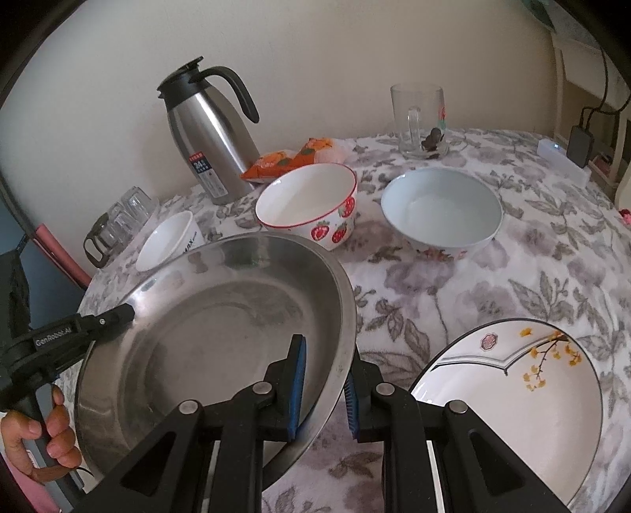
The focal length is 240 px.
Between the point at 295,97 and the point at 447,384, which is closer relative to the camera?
the point at 447,384

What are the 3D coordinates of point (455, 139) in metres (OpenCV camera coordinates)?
(0.245, -0.251, 0.334)

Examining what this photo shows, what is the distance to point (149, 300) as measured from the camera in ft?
0.653

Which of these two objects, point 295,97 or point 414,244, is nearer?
point 414,244

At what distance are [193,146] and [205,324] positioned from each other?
0.306 metres

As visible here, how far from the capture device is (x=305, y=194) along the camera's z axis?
0.294 meters

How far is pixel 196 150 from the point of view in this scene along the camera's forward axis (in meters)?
0.321

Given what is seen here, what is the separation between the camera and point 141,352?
177mm

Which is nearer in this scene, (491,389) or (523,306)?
(491,389)

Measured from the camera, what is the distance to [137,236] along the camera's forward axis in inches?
19.69

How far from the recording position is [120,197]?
58.4 centimetres

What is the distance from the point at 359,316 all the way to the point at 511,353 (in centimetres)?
13.5

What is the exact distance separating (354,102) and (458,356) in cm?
47.5

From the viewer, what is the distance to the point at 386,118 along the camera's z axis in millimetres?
406

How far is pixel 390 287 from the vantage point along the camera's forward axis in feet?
0.706

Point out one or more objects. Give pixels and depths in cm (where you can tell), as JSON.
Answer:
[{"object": "painted plate", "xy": [517, 399]}, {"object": "steel pan", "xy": [221, 323], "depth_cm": 18.3}]

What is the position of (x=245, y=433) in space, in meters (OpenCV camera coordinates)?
(-0.021, 0.044, 0.056)

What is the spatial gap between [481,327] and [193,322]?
0.755 ft
